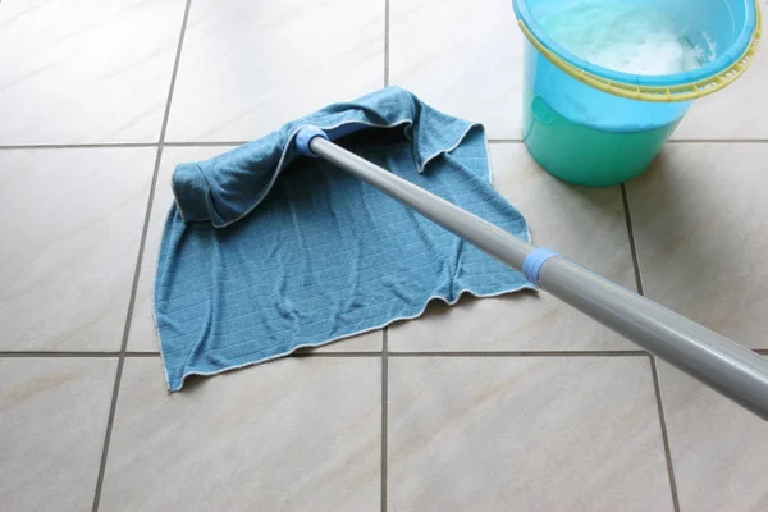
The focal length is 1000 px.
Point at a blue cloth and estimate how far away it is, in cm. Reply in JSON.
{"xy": [319, 238], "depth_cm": 129.7}
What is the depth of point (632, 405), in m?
1.188
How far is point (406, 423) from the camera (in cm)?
119.0
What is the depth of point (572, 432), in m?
1.178
